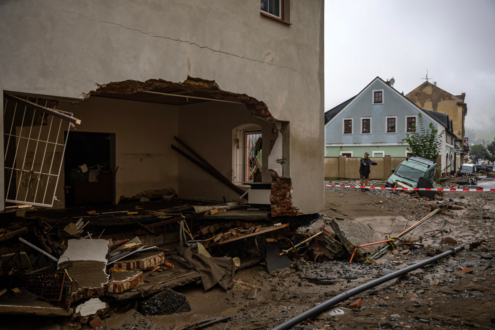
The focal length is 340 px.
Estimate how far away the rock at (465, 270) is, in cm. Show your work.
Endpoints: (457, 272), (472, 271)
Physical size: about 26.4 cm
Apparent size = sqrt((472 - 457)^2 + (272 - 271)^2) = 15 px
Distance = focal length * physical size / apparent size = 340 * 26.4 / 15 = 598.4 cm
